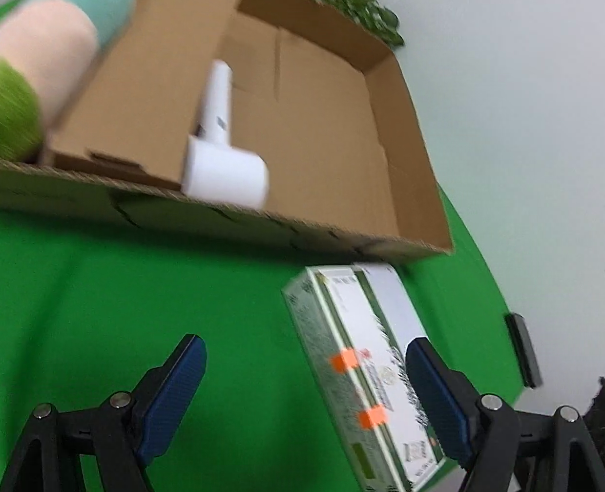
Figure out whether point column 457, row 331 or point column 465, row 431 is nearer the camera.
Point column 465, row 431

distance from camera to point column 69, row 353 (centimeters)? Round it.
12 centimeters

Where along the depth axis is point column 300, row 12, counting from the camera (centimeters)? Round it.
34 centimeters

camera distance: point column 481, row 151 less than point column 73, row 291? (Y/N)
N

How far into the scene is point column 219, row 18, counting from the camera (centimeters)? Round it.
21 centimeters

Distance from point column 300, row 12 to point column 219, row 18 (centimeters)? Round it.
20 centimeters

